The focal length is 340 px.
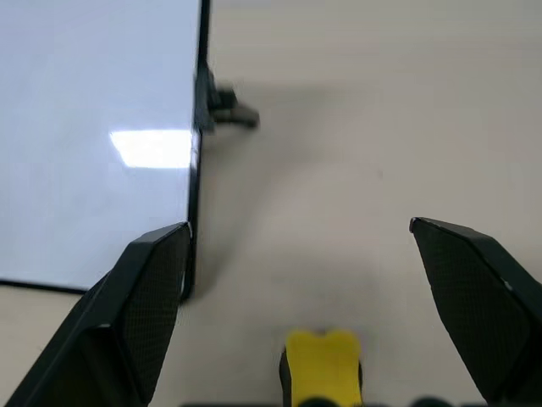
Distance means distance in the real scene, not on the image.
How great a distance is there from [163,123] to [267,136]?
6.4 centimetres

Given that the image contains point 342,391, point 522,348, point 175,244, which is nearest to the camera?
point 522,348

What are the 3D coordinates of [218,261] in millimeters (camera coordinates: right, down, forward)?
(-27, 32, 184)

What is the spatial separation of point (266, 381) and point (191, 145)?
4.71 inches

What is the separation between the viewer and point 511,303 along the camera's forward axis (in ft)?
0.206

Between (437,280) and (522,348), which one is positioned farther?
(437,280)

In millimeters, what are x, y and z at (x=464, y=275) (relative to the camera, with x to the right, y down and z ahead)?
(46, 17, 77)

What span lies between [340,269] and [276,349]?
0.169 feet

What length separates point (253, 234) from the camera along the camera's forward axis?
189 millimetres

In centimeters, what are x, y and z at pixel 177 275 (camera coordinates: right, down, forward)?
(-2.5, 2.0, 9.2)

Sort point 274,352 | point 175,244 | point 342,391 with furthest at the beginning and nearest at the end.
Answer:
point 274,352 → point 342,391 → point 175,244

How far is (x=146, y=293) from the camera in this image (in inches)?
2.77

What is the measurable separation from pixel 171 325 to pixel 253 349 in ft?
0.269

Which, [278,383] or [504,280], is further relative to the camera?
[278,383]

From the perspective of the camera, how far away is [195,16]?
0.173 meters

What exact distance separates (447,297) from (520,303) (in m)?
0.024

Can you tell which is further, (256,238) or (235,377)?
(256,238)

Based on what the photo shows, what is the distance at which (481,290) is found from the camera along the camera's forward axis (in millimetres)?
71

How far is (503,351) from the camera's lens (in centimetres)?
6.5

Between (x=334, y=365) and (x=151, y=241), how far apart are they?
0.314 ft

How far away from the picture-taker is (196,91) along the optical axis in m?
0.172

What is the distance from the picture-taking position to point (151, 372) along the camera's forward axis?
7.2 cm

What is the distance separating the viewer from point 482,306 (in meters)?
0.071
